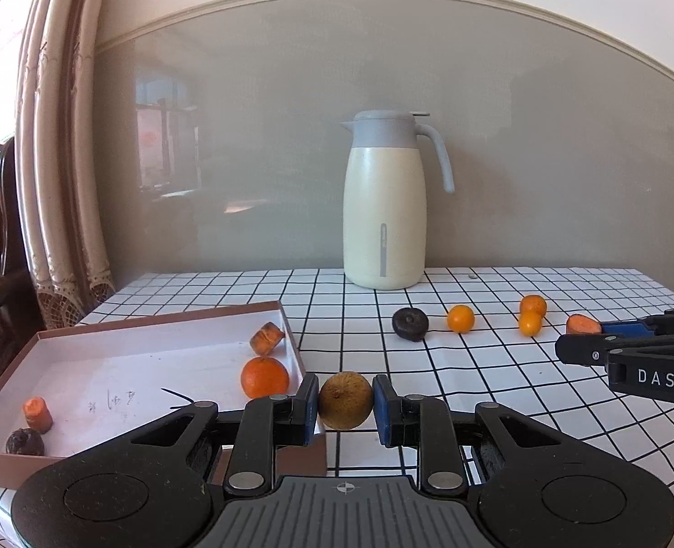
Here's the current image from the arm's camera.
Of the cream thermos jug at (384,204) and the checked tablecloth at (482,386), the lower depth value goes to the checked tablecloth.
The brownish-yellow round fruit at (345,399) appears at a camera distance of five inches.
Looking through the camera, the brown box at (133,326) is about thirteen inches away.
From the lens, point (124,209) is about twenty-five inches away.
